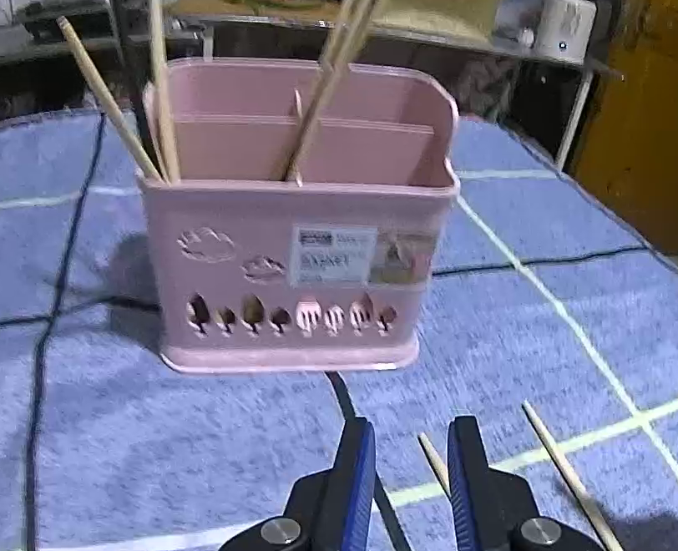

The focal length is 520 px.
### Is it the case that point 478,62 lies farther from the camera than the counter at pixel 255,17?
yep

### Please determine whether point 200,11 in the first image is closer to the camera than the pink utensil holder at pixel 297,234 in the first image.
nope

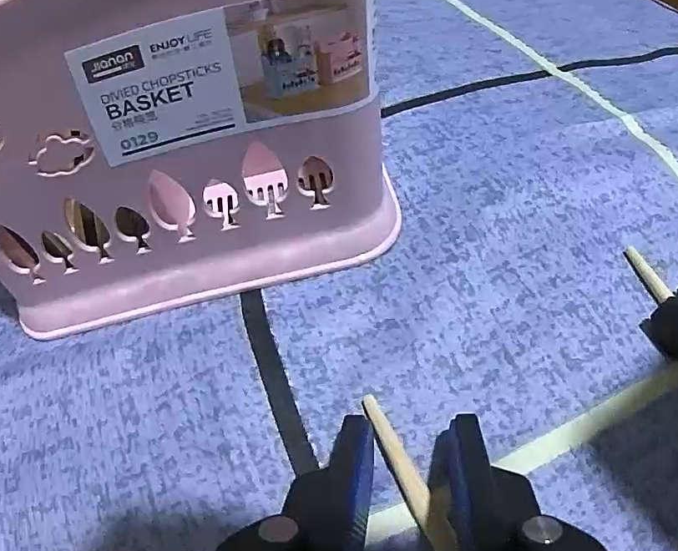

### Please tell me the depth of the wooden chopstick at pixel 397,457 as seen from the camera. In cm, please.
12.1 centimetres

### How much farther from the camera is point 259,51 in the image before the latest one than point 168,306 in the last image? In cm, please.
121.7 centimetres

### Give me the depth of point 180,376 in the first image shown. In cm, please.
25.7 centimetres

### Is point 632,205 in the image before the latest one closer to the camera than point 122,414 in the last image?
nope

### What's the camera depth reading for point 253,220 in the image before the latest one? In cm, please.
22.1 centimetres

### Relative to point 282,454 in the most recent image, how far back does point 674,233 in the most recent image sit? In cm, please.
2.7 centimetres

